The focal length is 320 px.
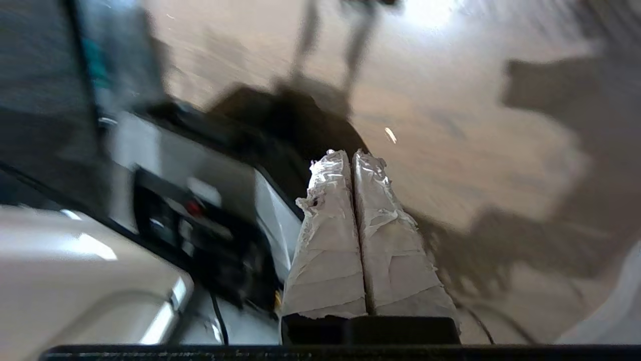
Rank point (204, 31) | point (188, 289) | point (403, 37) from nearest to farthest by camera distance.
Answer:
point (188, 289), point (403, 37), point (204, 31)

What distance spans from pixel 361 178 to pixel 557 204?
54.1 centimetres

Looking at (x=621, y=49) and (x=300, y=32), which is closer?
(x=621, y=49)

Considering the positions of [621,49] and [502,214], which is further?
[502,214]

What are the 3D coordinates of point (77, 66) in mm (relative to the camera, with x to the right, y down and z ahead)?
(-532, -252, 696)

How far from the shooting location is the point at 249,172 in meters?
0.415

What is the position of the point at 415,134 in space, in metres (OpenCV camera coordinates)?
(0.159, -0.082, 0.551)

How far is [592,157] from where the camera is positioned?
1.481 ft

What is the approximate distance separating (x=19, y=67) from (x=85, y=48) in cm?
12.2

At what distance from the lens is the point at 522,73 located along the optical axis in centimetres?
44.0

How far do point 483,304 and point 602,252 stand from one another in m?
0.246

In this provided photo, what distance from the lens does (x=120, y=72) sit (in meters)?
0.721

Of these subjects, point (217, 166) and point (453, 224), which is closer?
point (217, 166)

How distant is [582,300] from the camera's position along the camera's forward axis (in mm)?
572

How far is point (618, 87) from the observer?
0.402 m

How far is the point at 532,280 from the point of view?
0.596m

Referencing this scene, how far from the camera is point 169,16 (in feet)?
2.151

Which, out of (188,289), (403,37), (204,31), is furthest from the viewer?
(204,31)

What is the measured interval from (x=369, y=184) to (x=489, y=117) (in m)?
0.467

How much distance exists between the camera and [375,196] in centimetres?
9.4

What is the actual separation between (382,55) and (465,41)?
12.2cm

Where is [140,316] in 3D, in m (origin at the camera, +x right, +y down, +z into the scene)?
(-0.185, 0.136, 0.326)

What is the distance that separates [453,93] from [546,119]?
0.433 feet
